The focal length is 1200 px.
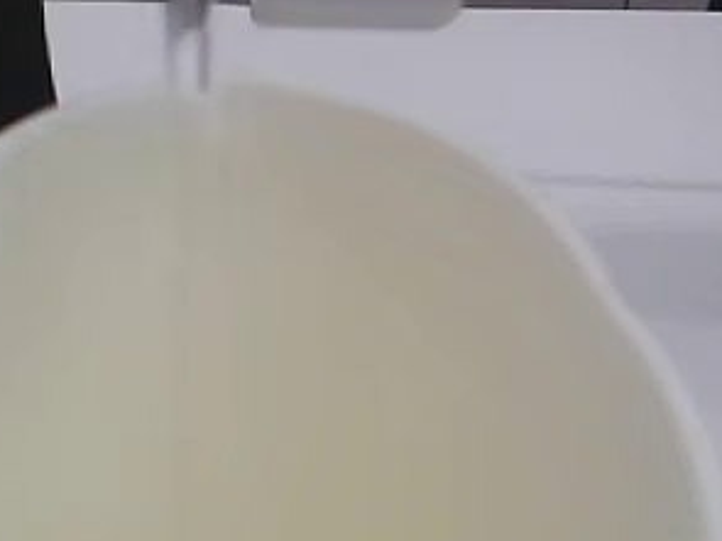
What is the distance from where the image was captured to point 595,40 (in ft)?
1.657

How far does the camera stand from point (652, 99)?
458mm

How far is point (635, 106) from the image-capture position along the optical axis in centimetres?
45.1

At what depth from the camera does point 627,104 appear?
1.486 feet

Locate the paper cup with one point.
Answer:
(223, 534)
